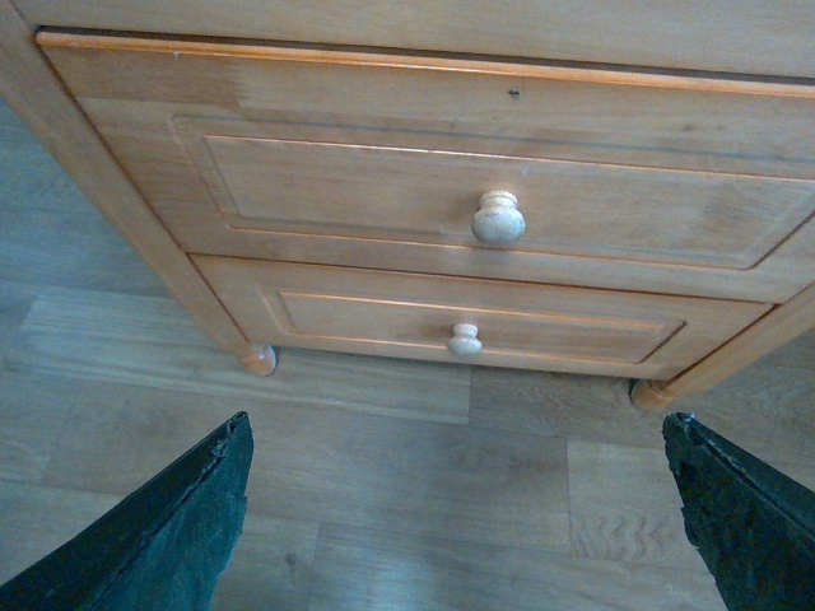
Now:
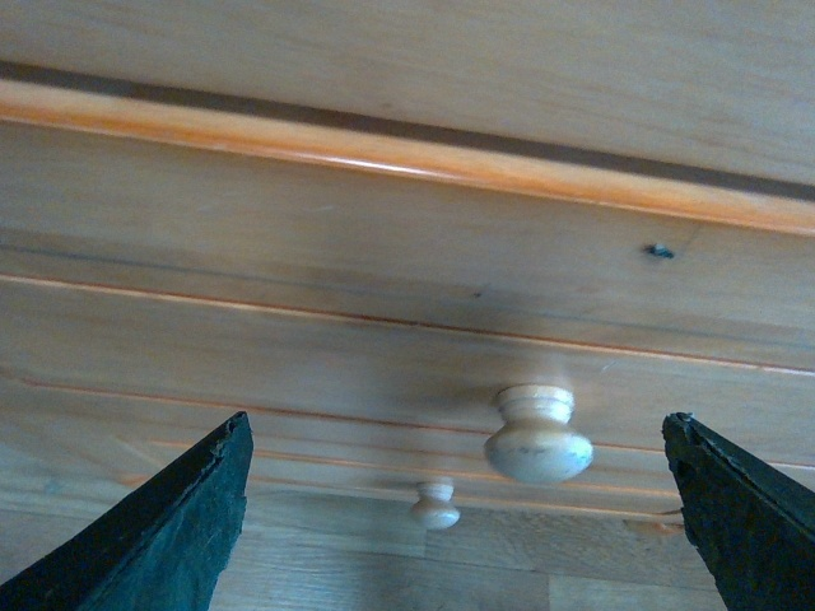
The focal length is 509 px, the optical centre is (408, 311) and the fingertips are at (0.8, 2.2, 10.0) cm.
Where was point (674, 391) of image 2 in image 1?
[564, 188]
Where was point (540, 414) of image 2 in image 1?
[496, 202]
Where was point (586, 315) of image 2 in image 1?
[501, 133]
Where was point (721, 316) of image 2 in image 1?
[557, 127]
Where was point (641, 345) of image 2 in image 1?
[535, 153]
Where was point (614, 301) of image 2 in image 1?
[509, 123]
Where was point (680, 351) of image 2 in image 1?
[555, 157]
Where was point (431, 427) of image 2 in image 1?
[450, 243]
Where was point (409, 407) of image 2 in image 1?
[434, 221]
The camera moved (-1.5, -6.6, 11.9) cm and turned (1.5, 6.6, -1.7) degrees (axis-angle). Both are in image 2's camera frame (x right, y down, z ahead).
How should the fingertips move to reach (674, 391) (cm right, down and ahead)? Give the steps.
Match in image 1: (564, 188)
Lens distortion: small
Corrected for the turn = (564, 188) rotated by (-1.5, -6.6, 1.7) degrees = (504, 209)
Parallax in y = 209 - 391 = -182 px
Pixels from centre = 209 - 311 = -102 px
Depth = (focal length * move down - pixels from centre * move ahead) / parallax = (509 * (-6.6) - (-102) * 11.9) / (-182) = (-3359.4 - (-1213.8)) / (-182) = -2145.6 / (-182) = 11.8 cm
Right of the camera = (x - centre x) * depth / focal length = (674 - 408) * 11.8 / 509 = 6.2 cm
Down from the camera = (y - centre y) * depth / focal length = (391 - 311) * 11.8 / 509 = 1.9 cm
Offset = (right, down, depth) - fingertips = (6.2, 1.9, 11.8) - (0.8, 2.2, 10.0) = (5.4, -0.3, 1.8) cm
Between the fingers? no
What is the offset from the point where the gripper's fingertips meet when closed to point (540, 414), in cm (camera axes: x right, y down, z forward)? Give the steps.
Match in image 1: (496, 202)
Lens distortion: small
Corrected for the turn = (496, 202) rotated by (-1.5, -6.6, 1.7) degrees = (439, 219)
Parallax in y = 219 - 414 = -195 px
Pixels from centre = 219 - 311 = -92 px
Depth = (focal length * move down - pixels from centre * move ahead) / parallax = (509 * (-6.6) - (-92) * 11.9) / (-195) = (-3359.4 - (-1094.8)) / (-195) = -2264.6 / (-195) = 11.6 cm
Right of the camera = (x - centre x) * depth / focal length = (540 - 408) * 11.6 / 509 = 3.0 cm
Down from the camera = (y - centre y) * depth / focal length = (414 - 311) * 11.6 / 509 = 2.3 cm
Offset = (right, down, depth) - fingertips = (3.0, 2.3, 11.6) - (0.8, 2.2, 10.0) = (2.2, 0.1, 1.6) cm
Between the fingers? maybe
